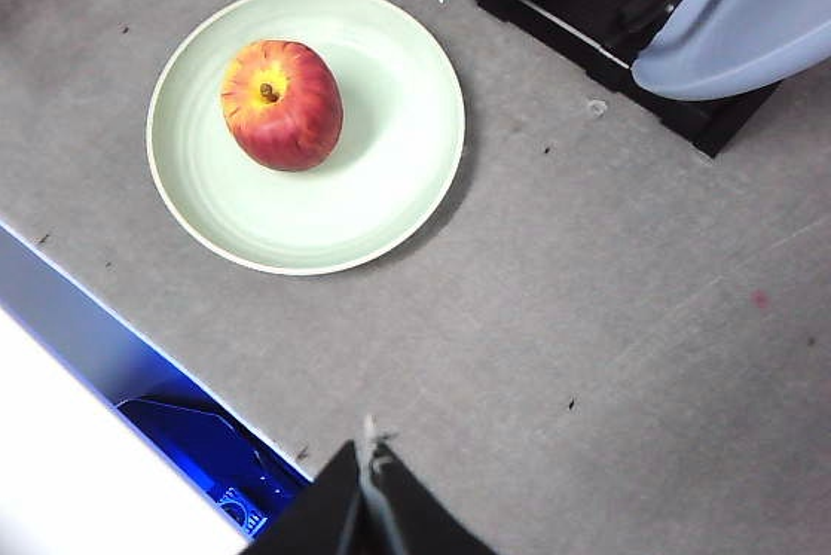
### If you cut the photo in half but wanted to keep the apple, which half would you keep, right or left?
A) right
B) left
B) left

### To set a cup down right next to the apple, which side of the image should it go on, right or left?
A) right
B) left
B) left

